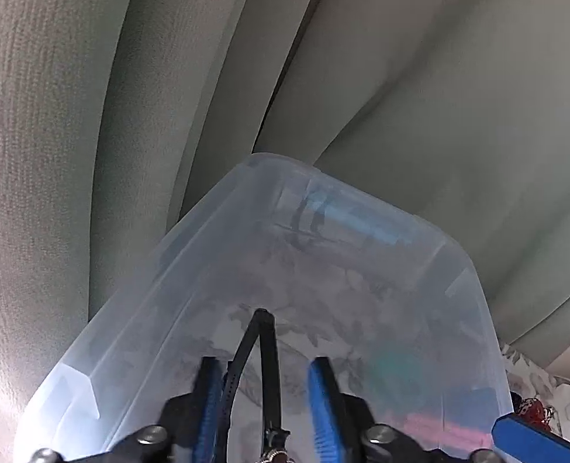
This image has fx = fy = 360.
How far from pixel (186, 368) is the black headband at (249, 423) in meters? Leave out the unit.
0.068
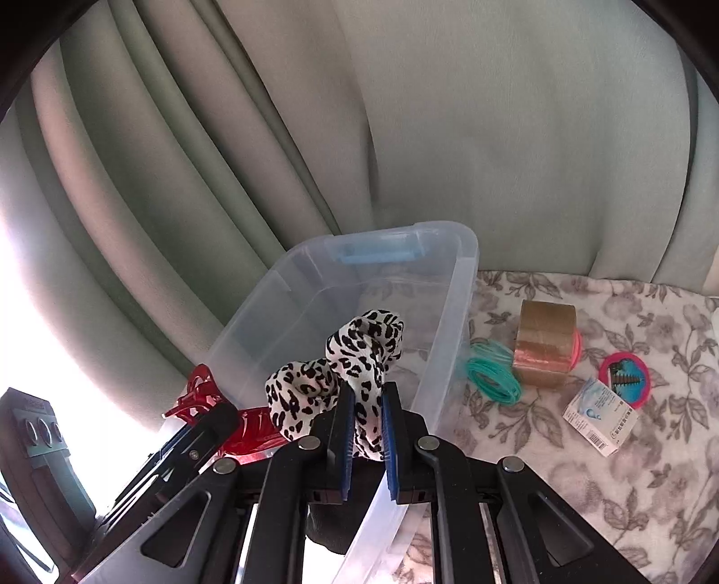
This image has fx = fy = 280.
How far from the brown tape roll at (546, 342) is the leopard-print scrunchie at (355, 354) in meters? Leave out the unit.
0.168
